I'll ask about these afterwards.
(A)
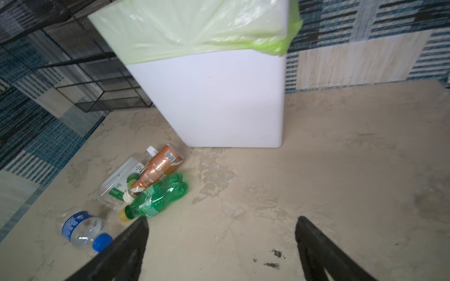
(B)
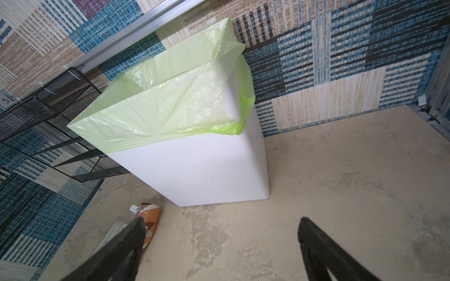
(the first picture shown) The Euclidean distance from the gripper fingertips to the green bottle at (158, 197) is 11 inches.
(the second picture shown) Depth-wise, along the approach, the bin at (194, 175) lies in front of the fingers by 8 inches.
